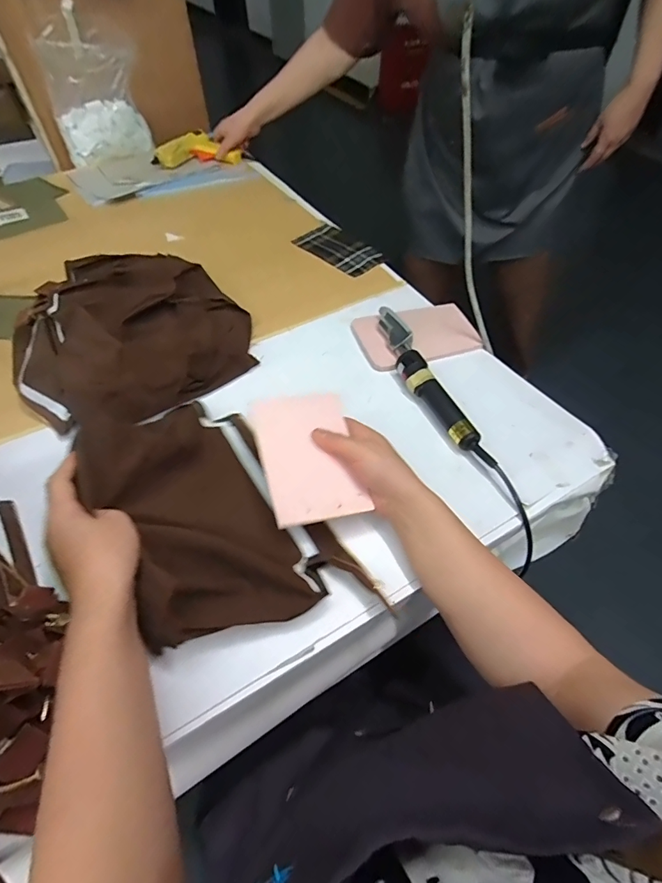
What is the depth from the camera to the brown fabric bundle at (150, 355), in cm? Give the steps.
Opposite edges: (12, 361), (257, 361)
Actual size across the view ≈ 35.3 cm
Size in the image = 257 - 12 = 245 px
Focal length ≈ 440 px
Distance = focal length × actual size / size in the image = 440 × 35.3 / 245 = 63.4 cm
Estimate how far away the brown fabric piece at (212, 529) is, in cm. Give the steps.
Opposite edges: (80, 428), (386, 604)
Actual size across the view ≈ 36.5 cm
Size in the image = √((386 - 80)² + (604 - 428)²) = 353 px
Distance = focal length × actual size / size in the image = 440 × 36.5 / 353 = 45.5 cm
